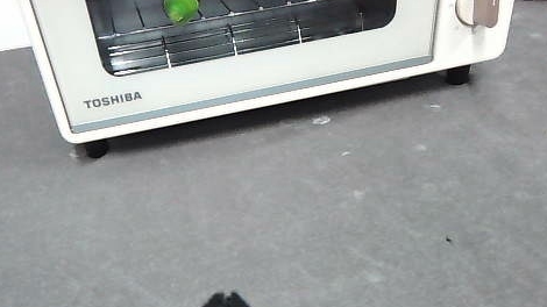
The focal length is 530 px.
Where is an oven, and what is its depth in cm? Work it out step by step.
Pixel: (163, 23)
Endpoints: (30, 33), (506, 33)
Size in pixels = 506 − 30 = 476 px
Physical size ≈ 35.8 cm
Depth = focal length × physical size / size in pixels = 530 × 35.8 / 476 = 39.9 cm
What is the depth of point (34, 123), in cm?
49.8
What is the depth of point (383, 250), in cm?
30.3
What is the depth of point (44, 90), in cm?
56.6
